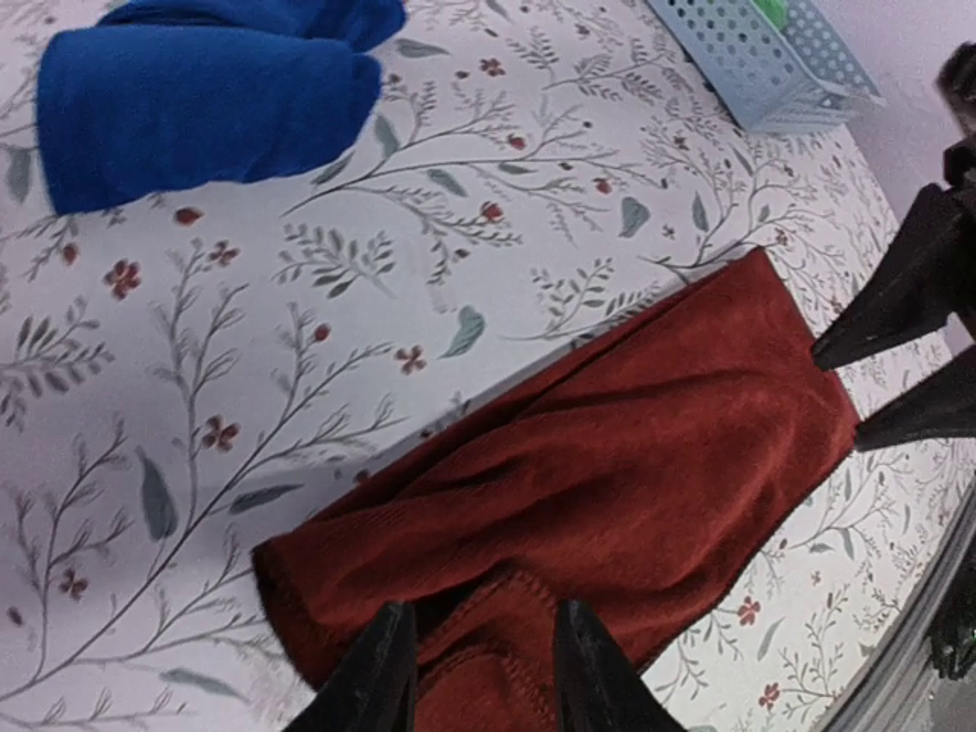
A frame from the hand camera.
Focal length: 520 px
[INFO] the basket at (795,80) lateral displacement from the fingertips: Right: 22.6 centimetres.
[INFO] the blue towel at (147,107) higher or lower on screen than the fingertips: Higher.
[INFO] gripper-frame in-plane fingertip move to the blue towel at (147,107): Left: 12.5 centimetres, then up: 10.7 centimetres.
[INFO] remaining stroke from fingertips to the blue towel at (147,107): 11.1 centimetres.
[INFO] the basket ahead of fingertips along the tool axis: 29.3 centimetres.
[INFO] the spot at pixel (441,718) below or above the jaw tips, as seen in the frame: Below.
